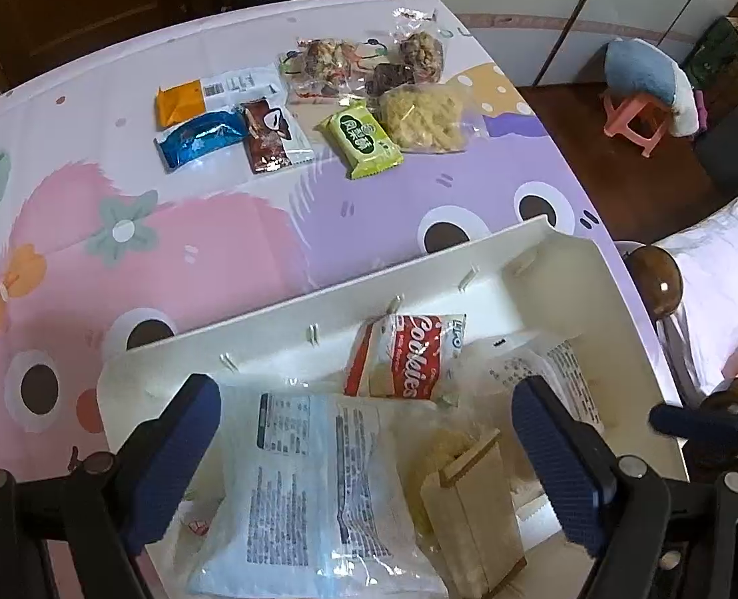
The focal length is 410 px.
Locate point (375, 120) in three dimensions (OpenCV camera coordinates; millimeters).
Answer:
(6, -157, 338)

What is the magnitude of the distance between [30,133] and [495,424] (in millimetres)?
525

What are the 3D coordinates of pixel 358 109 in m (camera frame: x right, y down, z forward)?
(-0.009, -0.169, 0.339)

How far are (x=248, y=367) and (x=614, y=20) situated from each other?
1.695 meters

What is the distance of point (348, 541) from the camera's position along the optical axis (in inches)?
6.93

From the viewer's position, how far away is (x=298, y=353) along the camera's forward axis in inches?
11.05

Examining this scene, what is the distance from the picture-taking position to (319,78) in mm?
346

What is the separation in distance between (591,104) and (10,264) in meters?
1.914

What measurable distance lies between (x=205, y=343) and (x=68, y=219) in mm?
216

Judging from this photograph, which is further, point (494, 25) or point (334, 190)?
point (494, 25)

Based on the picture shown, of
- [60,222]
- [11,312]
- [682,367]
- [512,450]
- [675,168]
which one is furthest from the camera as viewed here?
[675,168]

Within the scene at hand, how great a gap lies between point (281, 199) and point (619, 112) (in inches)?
61.61

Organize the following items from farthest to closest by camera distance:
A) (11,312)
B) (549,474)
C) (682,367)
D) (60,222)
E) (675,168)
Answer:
1. (675,168)
2. (682,367)
3. (60,222)
4. (11,312)
5. (549,474)

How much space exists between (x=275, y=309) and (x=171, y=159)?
196mm

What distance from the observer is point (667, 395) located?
1.028 ft

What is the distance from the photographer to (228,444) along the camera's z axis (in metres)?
0.215

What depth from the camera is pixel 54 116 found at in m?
0.319

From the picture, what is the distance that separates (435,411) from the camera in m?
0.261

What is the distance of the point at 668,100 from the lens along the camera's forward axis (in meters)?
1.052

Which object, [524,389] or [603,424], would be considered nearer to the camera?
[524,389]

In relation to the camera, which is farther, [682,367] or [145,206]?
[682,367]

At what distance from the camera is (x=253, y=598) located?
6.15 inches

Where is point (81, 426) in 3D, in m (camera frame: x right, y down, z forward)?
(-0.214, 0.100, 0.242)
